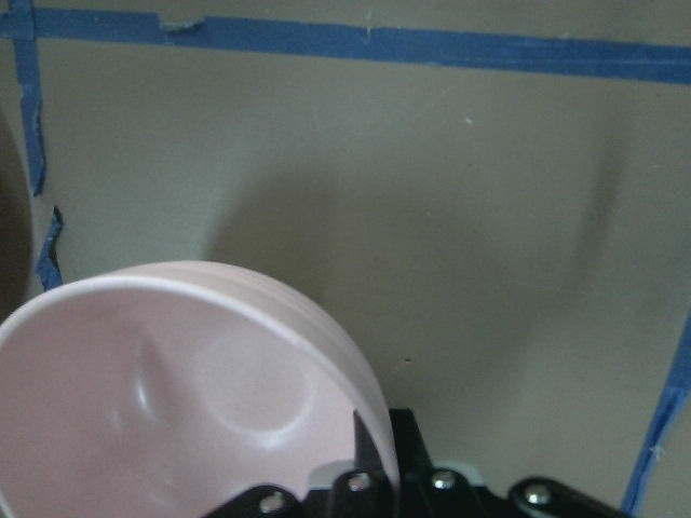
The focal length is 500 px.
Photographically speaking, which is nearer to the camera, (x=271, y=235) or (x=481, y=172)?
(x=481, y=172)

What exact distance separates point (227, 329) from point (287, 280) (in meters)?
0.030

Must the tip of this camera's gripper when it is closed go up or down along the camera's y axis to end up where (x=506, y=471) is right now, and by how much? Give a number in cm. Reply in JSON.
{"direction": "down", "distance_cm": 2.4}

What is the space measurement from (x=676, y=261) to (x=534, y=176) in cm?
5.1

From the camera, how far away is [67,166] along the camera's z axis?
19.1 cm

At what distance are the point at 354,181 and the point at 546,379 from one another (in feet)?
0.319

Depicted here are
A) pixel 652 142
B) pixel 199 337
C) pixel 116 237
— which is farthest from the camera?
pixel 116 237

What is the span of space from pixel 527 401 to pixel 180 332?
125 millimetres

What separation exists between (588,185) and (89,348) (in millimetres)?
161

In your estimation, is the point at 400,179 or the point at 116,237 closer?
the point at 400,179

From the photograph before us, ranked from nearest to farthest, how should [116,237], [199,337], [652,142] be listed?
[652,142] < [199,337] < [116,237]

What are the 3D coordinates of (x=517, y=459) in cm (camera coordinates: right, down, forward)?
(6.5, 7.6, 19.1)

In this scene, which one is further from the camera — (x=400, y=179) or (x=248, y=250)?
(x=248, y=250)

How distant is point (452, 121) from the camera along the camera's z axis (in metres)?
0.156

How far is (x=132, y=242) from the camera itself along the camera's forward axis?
196 millimetres

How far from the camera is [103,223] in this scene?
0.196m

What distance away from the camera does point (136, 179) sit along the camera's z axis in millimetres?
186

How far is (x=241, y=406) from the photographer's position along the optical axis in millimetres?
178

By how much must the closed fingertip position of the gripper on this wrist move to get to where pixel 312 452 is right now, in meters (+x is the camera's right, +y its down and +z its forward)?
(-0.024, 0.009, 0.012)

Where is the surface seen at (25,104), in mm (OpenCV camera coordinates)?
(-120, -59, 186)

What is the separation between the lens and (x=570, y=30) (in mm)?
142

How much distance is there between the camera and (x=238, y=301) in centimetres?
11.8

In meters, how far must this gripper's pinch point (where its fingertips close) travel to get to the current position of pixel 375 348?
0.037

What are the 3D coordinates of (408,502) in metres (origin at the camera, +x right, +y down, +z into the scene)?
(0.014, 0.055, 0.114)

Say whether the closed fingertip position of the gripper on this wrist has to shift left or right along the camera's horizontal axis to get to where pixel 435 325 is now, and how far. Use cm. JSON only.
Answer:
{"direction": "right", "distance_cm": 2.0}

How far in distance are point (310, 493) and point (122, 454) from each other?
0.081 metres

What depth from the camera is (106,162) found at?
0.612ft
